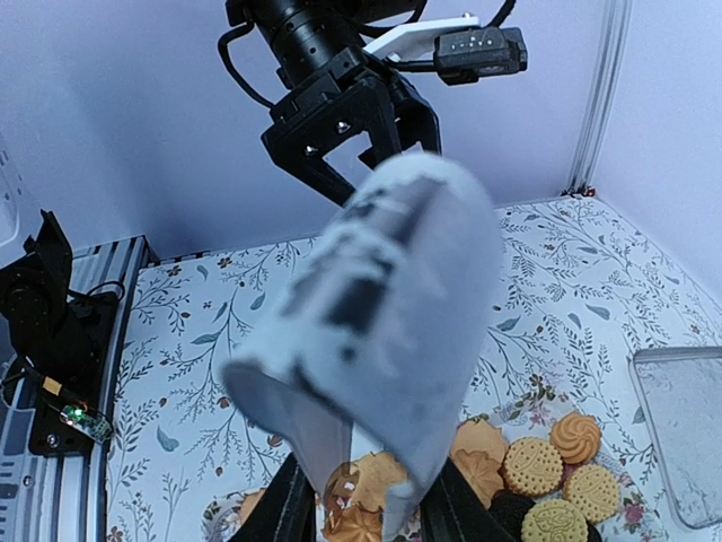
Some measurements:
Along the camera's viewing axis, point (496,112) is 20 in out.
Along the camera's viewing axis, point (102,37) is 12 in out.
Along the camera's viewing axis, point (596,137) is 22 in out.
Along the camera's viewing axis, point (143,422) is 11 in out.
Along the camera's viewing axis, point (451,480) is 3 in out.
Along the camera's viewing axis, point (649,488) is 8 in out.
